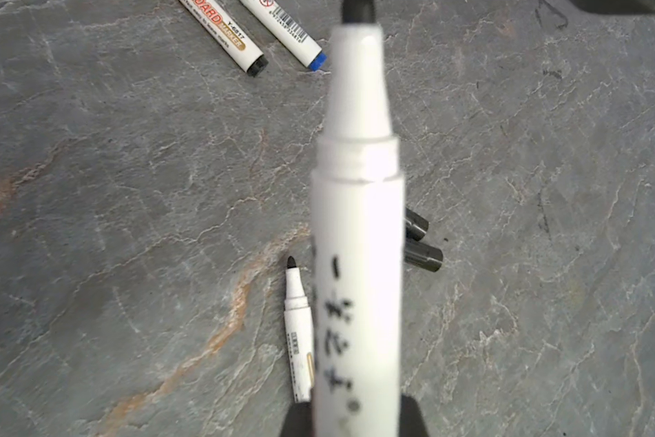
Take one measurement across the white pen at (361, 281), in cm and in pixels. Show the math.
Real span: about 1.2 cm
Endpoints: (315, 281), (401, 281)
Span in pixels = 401 - 315 = 86 px
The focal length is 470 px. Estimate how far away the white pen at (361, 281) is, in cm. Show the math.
Depth = focal length * real span / span in pixels = 470 * 1.2 / 86 = 6.6 cm
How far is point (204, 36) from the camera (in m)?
0.26
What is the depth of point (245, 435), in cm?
21.6
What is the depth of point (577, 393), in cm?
32.5
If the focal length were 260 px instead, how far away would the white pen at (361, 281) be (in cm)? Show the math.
Depth = focal length * real span / span in pixels = 260 * 1.2 / 86 = 3.6 cm
